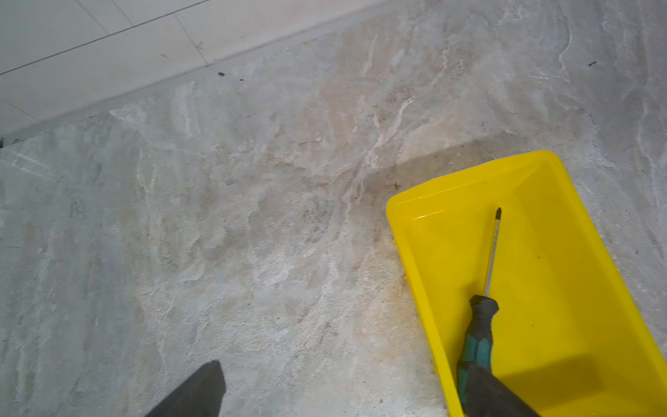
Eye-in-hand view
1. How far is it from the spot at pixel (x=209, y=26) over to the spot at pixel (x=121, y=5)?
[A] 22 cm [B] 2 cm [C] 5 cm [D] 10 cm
D
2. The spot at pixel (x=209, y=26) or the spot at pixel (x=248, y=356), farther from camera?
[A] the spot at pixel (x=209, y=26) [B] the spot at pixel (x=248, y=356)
A
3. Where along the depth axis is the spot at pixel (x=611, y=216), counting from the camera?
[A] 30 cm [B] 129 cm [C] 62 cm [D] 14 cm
A
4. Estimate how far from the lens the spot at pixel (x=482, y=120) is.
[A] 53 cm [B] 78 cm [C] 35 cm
C
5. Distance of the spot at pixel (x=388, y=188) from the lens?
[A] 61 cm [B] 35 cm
B
